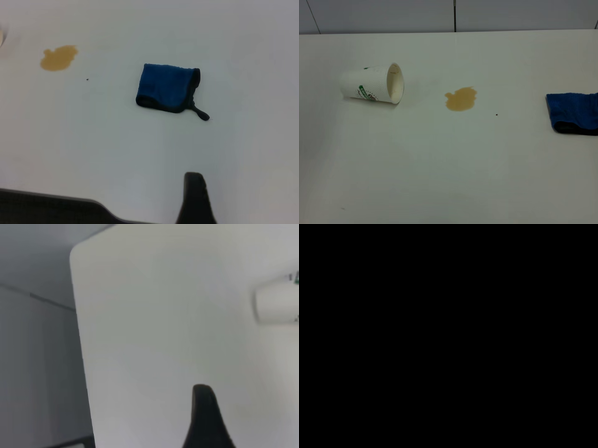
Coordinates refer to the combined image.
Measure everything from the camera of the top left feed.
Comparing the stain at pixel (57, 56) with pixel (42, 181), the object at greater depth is the stain at pixel (57, 56).
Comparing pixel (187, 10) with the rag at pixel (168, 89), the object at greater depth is pixel (187, 10).
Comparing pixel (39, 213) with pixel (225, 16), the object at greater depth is pixel (225, 16).
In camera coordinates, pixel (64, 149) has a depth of 503 mm.
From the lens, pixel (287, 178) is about 477 mm away.
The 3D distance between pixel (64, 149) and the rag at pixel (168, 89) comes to 225 mm.
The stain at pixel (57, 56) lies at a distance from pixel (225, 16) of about 403 mm.
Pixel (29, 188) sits 467 mm from the camera.
